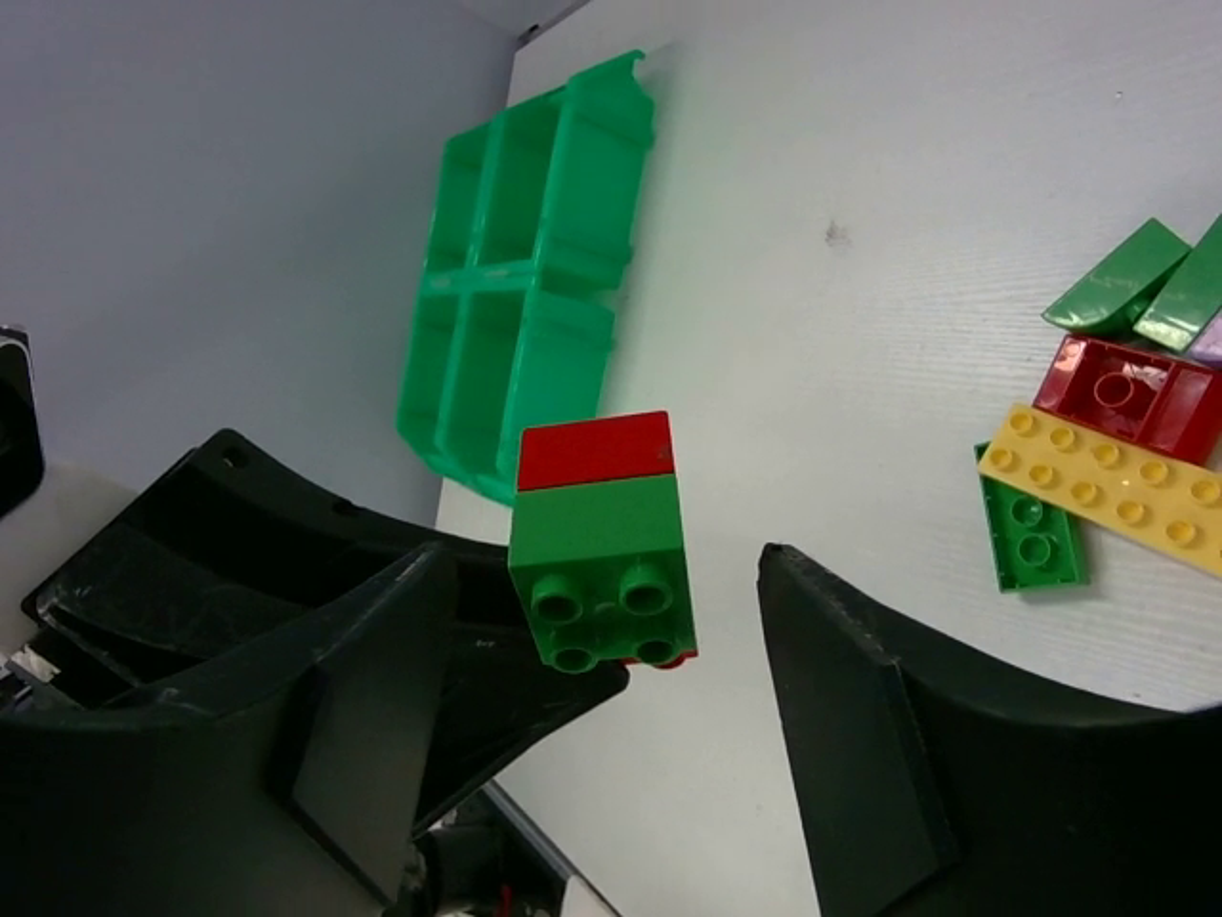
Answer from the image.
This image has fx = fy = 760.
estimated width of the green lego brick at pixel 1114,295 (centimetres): 2.2
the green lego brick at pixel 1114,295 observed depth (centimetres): 26.8
